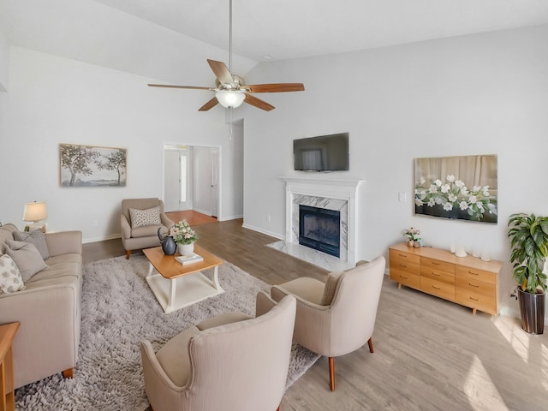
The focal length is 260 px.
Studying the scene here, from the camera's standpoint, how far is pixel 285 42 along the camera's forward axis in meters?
3.92

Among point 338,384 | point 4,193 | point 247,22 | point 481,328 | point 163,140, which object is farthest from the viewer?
point 163,140

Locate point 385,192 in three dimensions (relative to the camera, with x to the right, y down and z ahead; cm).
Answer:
(160, -19, 367)

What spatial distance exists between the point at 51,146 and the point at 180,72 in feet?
9.33

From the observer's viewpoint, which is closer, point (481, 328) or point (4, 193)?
point (481, 328)

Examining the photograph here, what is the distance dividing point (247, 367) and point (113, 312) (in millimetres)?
2186

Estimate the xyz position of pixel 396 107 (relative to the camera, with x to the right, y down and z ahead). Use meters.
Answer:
(1.66, -1.33, 3.48)

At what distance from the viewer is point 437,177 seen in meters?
3.14

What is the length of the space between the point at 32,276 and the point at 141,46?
414 cm

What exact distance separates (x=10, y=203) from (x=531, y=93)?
7346mm

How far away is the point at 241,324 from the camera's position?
40.9 inches

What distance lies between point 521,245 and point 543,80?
1582mm

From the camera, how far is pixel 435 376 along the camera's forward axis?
1.84 m

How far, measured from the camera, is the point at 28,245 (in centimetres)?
249

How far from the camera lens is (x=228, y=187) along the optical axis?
740 cm

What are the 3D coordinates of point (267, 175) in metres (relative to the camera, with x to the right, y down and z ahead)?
(-0.15, -0.69, 5.80)

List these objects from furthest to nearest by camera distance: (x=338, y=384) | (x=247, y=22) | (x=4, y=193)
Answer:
1. (x=4, y=193)
2. (x=247, y=22)
3. (x=338, y=384)

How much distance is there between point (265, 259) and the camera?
4312 millimetres

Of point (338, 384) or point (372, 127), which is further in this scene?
point (372, 127)

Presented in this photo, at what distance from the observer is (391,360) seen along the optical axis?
2.00 metres

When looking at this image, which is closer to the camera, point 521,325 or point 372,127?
point 521,325

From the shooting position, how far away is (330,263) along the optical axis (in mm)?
4137

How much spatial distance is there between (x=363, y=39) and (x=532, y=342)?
12.2 feet
